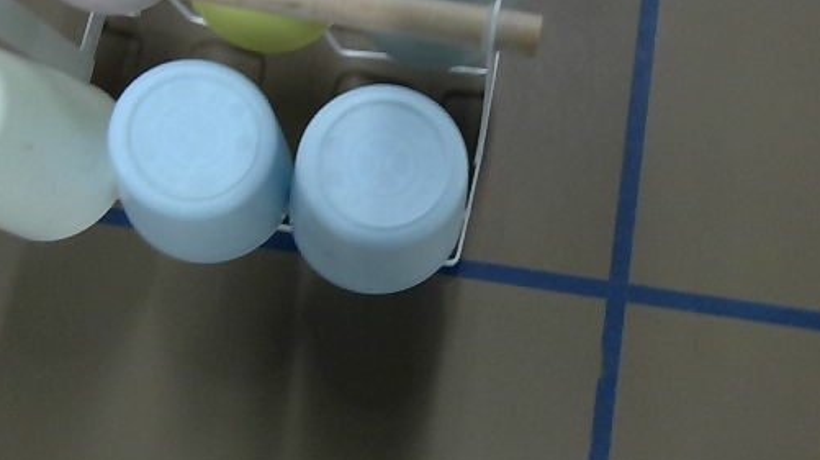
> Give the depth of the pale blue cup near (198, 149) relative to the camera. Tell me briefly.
I'd say 0.261 m.
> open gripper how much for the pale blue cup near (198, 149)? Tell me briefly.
Looks like 0.059 m.
